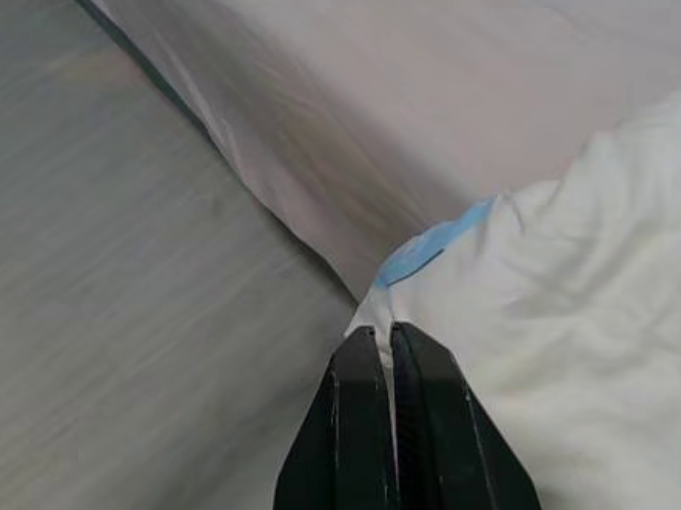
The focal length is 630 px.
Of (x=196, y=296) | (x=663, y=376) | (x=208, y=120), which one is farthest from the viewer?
(x=196, y=296)

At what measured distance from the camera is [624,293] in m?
0.234

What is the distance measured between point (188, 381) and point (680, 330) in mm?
692

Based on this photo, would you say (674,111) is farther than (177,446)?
No

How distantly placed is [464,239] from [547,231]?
0.032 metres

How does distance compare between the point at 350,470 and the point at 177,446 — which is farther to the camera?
the point at 177,446

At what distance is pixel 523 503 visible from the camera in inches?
2.78

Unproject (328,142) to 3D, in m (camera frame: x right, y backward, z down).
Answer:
(-0.009, -0.488, -0.087)

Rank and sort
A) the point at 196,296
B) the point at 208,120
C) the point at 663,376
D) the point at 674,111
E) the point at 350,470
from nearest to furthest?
the point at 350,470 < the point at 663,376 < the point at 674,111 < the point at 208,120 < the point at 196,296

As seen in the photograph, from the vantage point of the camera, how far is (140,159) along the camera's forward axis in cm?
101.6

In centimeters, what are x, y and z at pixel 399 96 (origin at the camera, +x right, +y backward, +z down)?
(3.8, -40.3, -10.1)

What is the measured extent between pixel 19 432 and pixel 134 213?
0.355 metres

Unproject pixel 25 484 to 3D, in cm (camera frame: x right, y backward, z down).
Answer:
(-42.1, -81.2, 30.7)

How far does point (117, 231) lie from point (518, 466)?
95.1 centimetres

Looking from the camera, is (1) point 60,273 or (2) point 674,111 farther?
(1) point 60,273

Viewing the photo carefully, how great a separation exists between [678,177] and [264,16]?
13.32 inches

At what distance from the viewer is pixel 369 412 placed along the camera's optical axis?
0.263 ft

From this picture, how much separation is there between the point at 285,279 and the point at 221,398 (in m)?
0.181

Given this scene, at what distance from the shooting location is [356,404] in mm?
82

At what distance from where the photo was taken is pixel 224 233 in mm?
912

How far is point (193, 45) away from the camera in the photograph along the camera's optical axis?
641 mm

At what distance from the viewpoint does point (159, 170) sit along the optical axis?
995 mm

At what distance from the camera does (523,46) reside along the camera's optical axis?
1.283 ft
